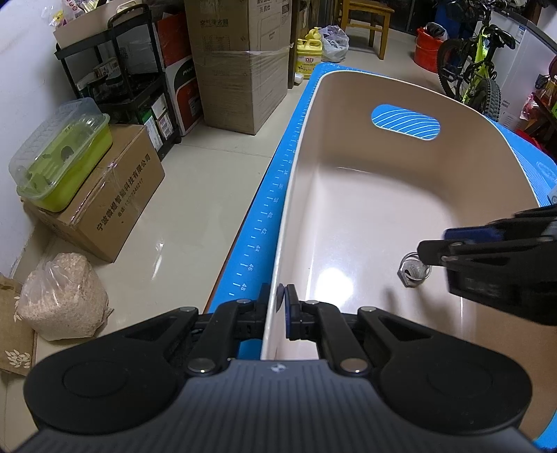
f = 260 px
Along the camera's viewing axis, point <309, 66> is 1233 millimetres out.
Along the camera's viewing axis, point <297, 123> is 338 millimetres out.
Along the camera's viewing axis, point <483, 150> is 206 millimetres out.
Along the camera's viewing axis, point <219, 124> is 1029 millimetres out.
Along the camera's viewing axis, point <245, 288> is 218 millimetres out.
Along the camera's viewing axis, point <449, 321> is 200 millimetres out.
